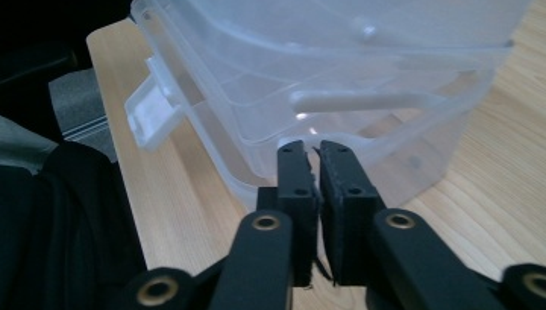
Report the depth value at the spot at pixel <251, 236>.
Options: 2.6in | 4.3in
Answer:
2.6in
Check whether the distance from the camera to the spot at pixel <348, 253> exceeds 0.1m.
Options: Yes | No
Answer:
No
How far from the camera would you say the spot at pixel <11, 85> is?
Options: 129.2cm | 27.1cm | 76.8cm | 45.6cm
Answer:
45.6cm
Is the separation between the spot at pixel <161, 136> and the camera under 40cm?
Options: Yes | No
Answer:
Yes
